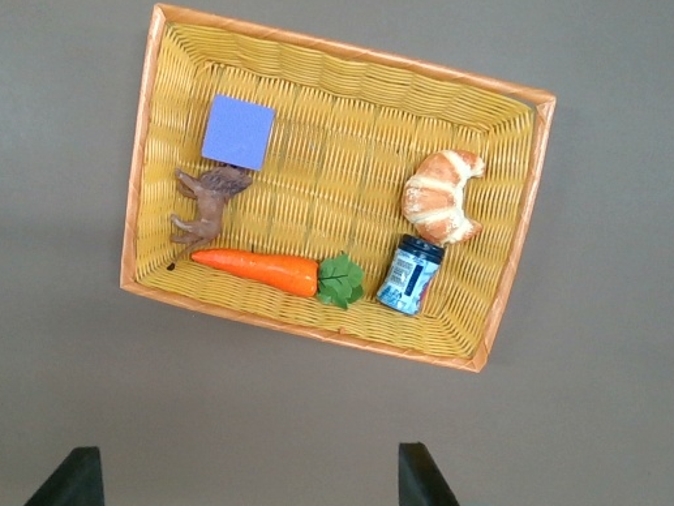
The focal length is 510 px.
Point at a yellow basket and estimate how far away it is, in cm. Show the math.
Pixel: (154, 148)
Edges: (135, 147), (525, 236)
Span in the image = sqrt((525 - 135)^2 + (236 - 147)^2) = 400 px
Real span ≈ 39.1 cm
Distance = focal length * real span / span in the image = 510 * 39.1 / 400 = 49.9 cm
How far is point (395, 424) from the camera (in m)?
0.600
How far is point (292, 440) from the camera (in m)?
0.607
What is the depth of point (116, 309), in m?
0.588
